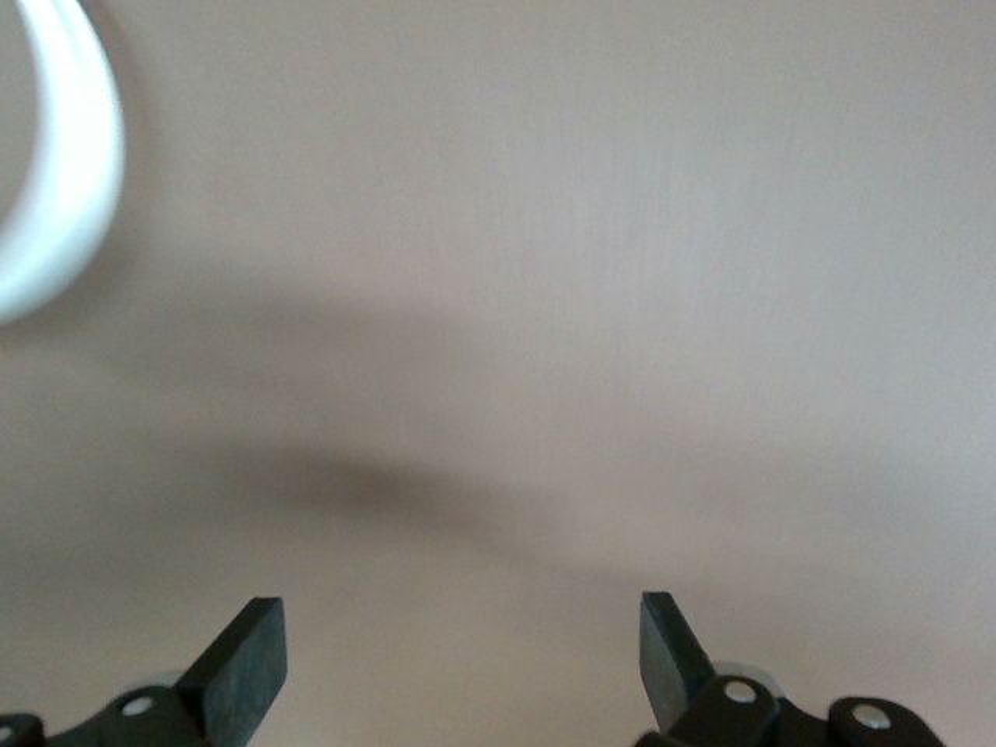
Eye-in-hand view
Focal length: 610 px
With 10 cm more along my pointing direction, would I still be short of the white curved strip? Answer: No
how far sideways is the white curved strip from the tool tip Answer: Left 14.4 cm
